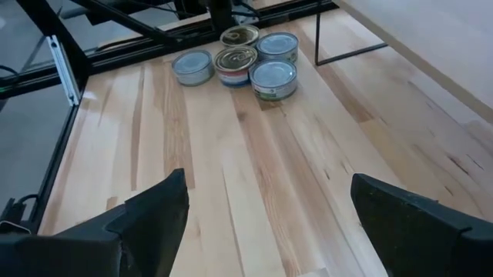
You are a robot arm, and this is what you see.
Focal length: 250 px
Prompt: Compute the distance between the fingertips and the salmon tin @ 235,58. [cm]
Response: 42.0 centimetres

